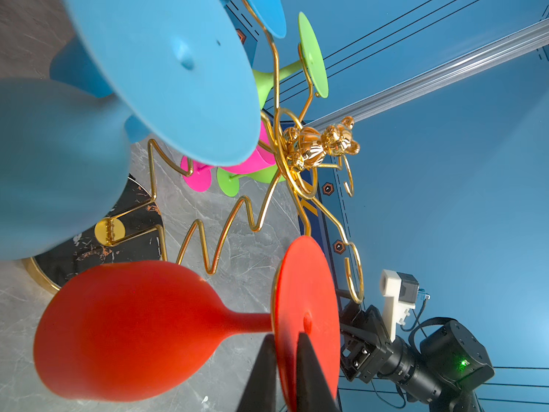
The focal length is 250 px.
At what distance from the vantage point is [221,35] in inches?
4.13

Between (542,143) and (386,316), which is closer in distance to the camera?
(386,316)

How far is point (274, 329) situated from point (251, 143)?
6.8 cm

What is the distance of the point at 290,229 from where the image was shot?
31.09 inches

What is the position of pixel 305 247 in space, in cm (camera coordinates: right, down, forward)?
(1.5, 1.8, 11.7)

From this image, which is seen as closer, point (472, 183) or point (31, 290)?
point (31, 290)

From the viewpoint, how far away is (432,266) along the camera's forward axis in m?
0.705

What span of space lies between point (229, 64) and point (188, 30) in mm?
20

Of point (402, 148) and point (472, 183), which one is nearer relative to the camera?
point (472, 183)

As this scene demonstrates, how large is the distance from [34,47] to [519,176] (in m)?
0.990

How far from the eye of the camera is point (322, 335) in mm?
117

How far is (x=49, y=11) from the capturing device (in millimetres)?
344

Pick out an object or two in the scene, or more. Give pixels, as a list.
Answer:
- red wine glass (124, 329)

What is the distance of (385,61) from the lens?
0.659 metres

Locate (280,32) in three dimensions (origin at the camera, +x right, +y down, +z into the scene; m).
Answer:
(0.004, -0.113, 0.174)

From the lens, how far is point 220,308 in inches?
5.84

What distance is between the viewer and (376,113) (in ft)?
2.712

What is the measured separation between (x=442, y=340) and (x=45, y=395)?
1.553 ft
